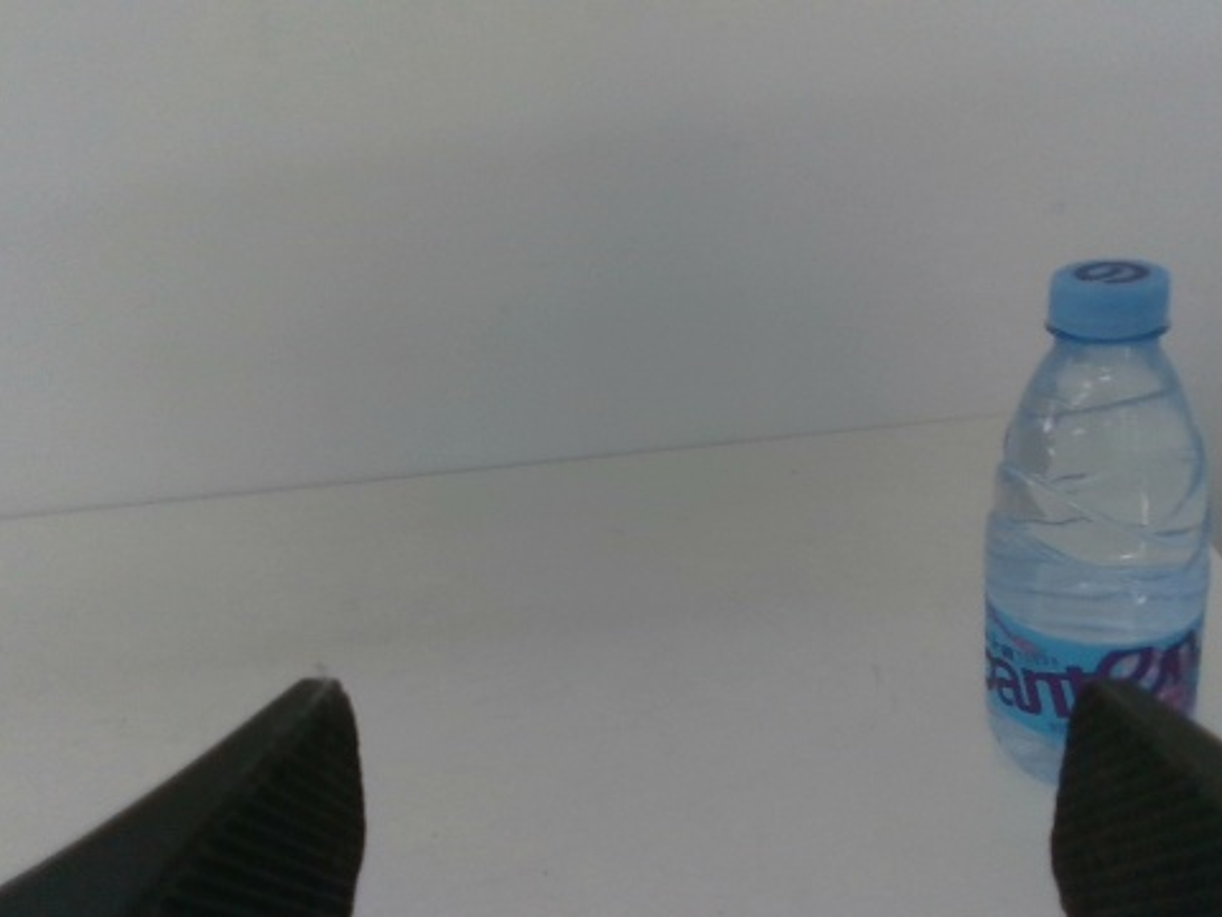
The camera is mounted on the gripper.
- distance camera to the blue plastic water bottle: 33.7 centimetres
